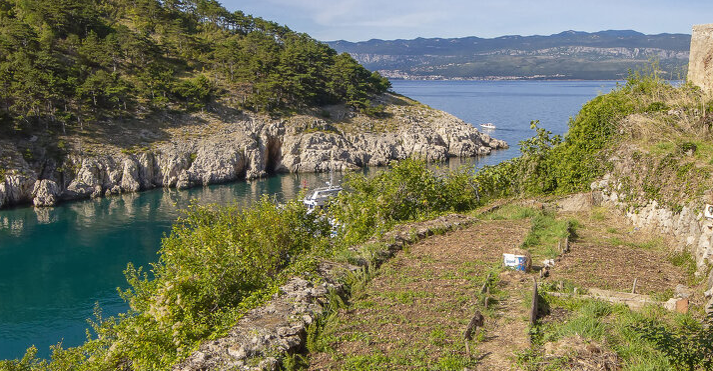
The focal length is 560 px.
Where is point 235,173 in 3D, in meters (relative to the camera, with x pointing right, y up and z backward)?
(-12.98, 1.31, -59.59)

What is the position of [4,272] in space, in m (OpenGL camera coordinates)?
(-20.72, -5.09, -32.74)

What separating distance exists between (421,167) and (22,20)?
59480 millimetres

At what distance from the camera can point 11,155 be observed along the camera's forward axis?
48.7 m

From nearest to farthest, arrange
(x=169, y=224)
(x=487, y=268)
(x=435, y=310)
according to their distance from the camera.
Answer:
1. (x=435, y=310)
2. (x=487, y=268)
3. (x=169, y=224)

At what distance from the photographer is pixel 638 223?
46.1 feet

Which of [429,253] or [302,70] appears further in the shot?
[302,70]

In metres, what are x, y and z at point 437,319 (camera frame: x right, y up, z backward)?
(1.30, -2.14, -9.12)

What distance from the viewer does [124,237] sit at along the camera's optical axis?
39200 mm

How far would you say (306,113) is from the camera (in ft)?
235

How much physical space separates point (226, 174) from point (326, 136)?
13.9 meters

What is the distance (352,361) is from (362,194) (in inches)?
462

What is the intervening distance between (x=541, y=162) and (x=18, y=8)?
66930 millimetres

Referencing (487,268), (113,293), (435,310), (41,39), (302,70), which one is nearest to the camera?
(435,310)

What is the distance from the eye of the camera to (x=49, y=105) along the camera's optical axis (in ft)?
178

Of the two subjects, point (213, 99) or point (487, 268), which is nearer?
point (487, 268)

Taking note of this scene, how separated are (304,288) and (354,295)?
91cm

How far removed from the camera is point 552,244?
13.2m

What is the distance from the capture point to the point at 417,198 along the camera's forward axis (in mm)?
20095

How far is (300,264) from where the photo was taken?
11734mm

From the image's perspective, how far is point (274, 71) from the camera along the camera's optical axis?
228ft

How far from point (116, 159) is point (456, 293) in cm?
4981

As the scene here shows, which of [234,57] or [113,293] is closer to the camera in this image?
[113,293]
